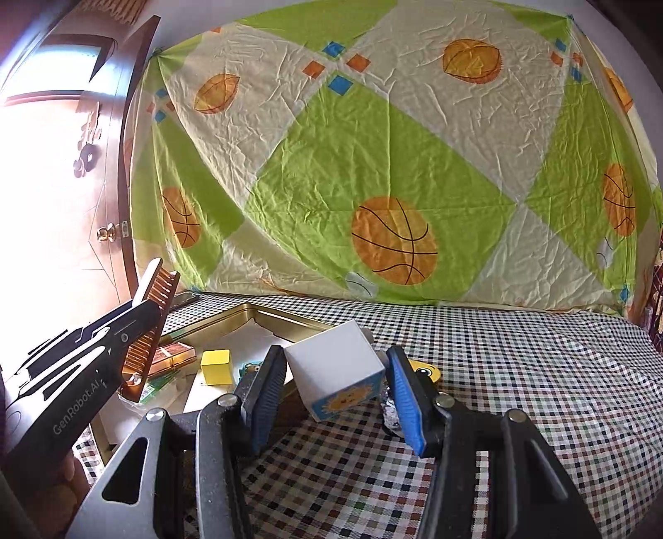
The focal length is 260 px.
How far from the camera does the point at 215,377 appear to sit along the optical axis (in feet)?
0.720

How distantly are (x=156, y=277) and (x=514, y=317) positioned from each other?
0.523 meters

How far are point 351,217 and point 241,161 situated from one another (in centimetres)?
26.2

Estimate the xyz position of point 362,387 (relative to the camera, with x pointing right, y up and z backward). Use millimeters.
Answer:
(12, -44, -104)

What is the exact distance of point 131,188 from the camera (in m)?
0.529

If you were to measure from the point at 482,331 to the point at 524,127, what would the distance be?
384mm

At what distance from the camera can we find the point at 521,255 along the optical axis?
371 mm

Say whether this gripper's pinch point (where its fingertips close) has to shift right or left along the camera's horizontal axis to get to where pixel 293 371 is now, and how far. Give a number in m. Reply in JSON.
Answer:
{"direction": "left", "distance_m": 0.019}

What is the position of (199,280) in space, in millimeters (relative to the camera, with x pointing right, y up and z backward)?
(-334, 13, -571)

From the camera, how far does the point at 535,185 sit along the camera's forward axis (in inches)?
12.84

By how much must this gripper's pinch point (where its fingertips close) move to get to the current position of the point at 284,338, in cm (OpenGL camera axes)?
(-7.5, -4.0, -23.5)

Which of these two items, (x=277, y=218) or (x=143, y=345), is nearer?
(x=143, y=345)

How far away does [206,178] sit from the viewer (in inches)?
20.06

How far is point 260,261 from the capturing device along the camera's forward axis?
0.539 meters

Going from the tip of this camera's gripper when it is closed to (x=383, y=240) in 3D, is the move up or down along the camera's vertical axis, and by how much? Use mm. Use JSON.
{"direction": "up", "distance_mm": 115}

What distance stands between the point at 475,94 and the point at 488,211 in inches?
8.93

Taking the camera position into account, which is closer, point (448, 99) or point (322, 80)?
point (448, 99)

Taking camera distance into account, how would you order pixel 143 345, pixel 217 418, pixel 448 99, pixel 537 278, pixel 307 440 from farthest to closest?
pixel 537 278
pixel 448 99
pixel 307 440
pixel 143 345
pixel 217 418

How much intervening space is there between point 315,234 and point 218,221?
0.241m

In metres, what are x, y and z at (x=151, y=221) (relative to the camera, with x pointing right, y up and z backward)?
(-0.530, 0.186, -0.582)

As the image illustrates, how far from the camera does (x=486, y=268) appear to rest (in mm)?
399

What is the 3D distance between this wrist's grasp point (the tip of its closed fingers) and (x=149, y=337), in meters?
0.123

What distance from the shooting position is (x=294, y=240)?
19.42 inches

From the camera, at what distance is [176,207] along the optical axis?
20.99 inches

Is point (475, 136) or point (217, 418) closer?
point (217, 418)

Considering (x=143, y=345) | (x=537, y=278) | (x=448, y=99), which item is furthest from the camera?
(x=537, y=278)

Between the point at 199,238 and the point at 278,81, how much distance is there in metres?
0.405
